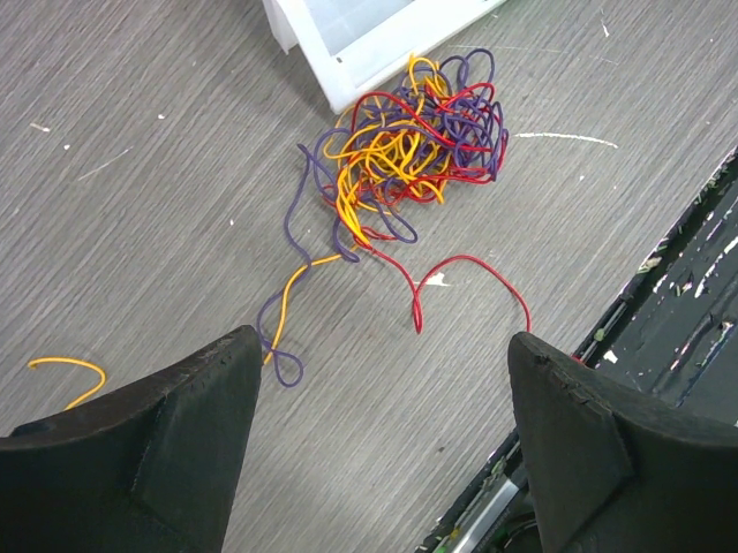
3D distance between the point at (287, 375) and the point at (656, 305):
9.5 inches
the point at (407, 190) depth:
11.0 inches
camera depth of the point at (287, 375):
12.0 inches
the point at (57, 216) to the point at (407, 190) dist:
8.0 inches
